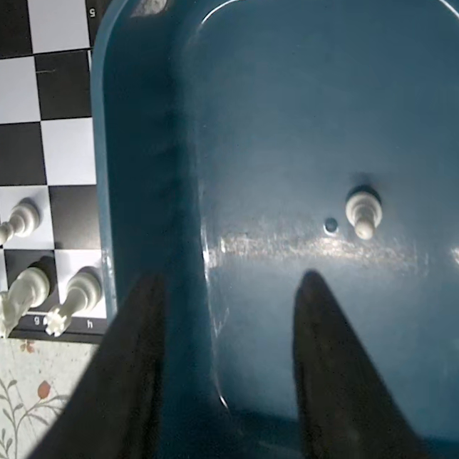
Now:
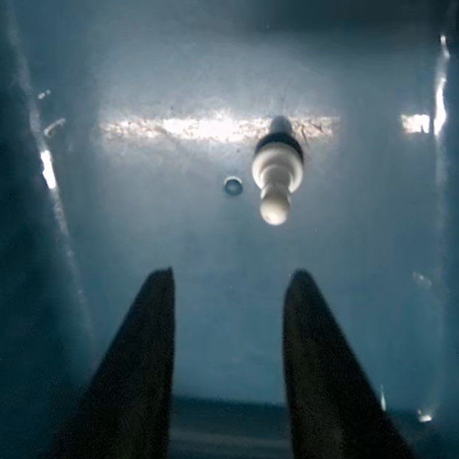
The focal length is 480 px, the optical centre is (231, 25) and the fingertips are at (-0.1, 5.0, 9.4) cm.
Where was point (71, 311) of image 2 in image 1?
[202, 322]
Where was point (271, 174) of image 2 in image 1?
[360, 210]
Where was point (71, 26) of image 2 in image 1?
[231, 103]
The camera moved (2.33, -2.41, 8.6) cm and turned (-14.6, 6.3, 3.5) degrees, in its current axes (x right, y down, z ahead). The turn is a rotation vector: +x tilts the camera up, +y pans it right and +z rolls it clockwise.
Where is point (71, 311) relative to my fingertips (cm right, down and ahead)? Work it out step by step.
Same point in image 1: (202, 322)
Lens distortion: small
Corrected for the turn = (202, 322) rotated by (14.6, -6.3, -3.5) degrees = (167, 178)
Shift in y = 178 - 311 = -133 px
Pixels from centre = 178 - 25 = 153 px
Depth = (focal length * move down - pixels from centre * move ahead) / shift = (480 * (-2.41) - 153 * 8.6) / (-133) = (-1156.8 - 1315.8) / (-133) = -2472.6 / (-133) = 18.6 cm
Right of the camera ≈ -6.2 cm
Down from the camera ≈ 10.4 cm
Offset = (right, down, depth) - fingertips = (-6.2, 10.4, 18.6) - (-0.1, 5.0, 9.4) = (-6.1, 5.4, 9.2) cm
Between the fingers? no
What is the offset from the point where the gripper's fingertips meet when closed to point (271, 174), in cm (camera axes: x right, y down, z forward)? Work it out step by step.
Same point in image 1: (360, 210)
Lens distortion: small
Corrected for the turn = (360, 210) rotated by (14.6, -6.3, -3.5) degrees = (305, 71)
Shift in y = 71 - 174 = -103 px
Pixels from centre = 71 - 25 = 46 px
Depth = (focal length * move down - pixels from centre * move ahead) / shift = (480 * (-2.41) - 46 * 8.6) / (-103) = (-1156.8 - 395.6) / (-103) = -1552.4 / (-103) = 15.1 cm
Right of the camera ≈ 1.2 cm
Down from the camera ≈ 4.4 cm
Offset = (right, down, depth) - fingertips = (1.2, 4.4, 15.1) - (-0.1, 5.0, 9.4) = (1.3, -0.6, 5.7) cm
Between the fingers? no
